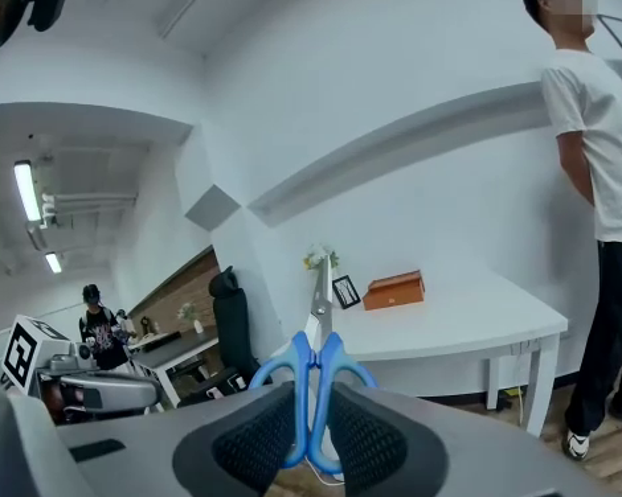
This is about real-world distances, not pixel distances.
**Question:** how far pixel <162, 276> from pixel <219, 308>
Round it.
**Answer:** 1.7 m

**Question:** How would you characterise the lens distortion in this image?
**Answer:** Strong wide-angle distortion.

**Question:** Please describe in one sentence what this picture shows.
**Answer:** A gripper with black textured pads holds a pair of scissors in a white-walled room, with a white table bearing flowers, a frame and an orange-brown box ahead, a person in a white T-shirt standing on the right, and another person in dark clothing in the background on the left.

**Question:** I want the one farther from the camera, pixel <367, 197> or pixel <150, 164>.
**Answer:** pixel <150, 164>

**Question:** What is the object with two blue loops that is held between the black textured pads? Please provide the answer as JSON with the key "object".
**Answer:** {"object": "scissors"}

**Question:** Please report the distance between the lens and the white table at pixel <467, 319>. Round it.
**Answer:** 0.5 m

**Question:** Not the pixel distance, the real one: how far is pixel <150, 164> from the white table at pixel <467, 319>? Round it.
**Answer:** 3.7 m

